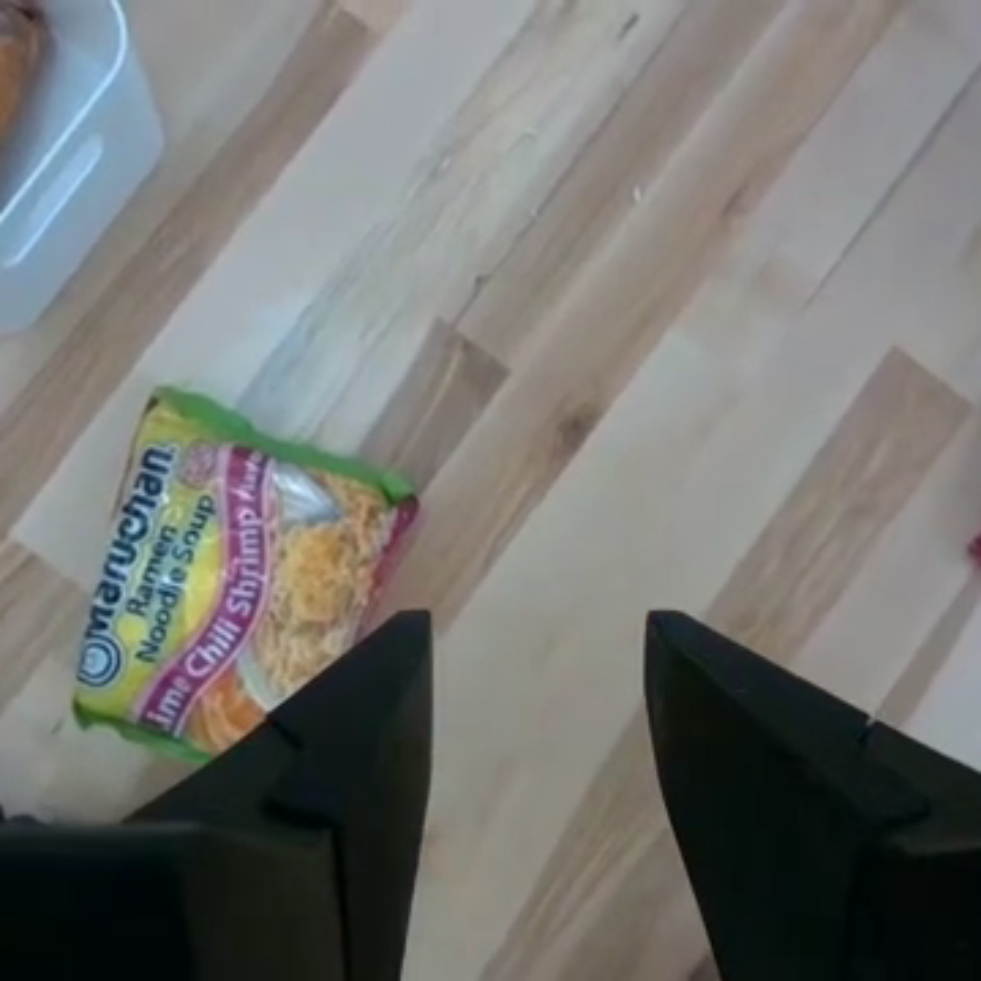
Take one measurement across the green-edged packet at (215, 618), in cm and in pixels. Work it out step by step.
Physical span ≈ 13.2 cm
Edge pixels: (163, 749), (287, 443)
Span in the image = √((287 - 163)² + (749 - 443)²) = 330 px
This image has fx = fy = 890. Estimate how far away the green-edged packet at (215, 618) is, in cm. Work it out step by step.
Distance from the camera = focal length × physical span / span in the image = 890 × 13.2 / 330 = 35.6 cm
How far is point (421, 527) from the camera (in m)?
0.386
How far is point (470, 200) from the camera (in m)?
0.389
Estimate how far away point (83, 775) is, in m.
0.376
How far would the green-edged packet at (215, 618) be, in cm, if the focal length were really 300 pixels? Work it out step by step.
Distance from the camera = focal length × physical span / span in the image = 300 × 13.2 / 330 = 12.0 cm
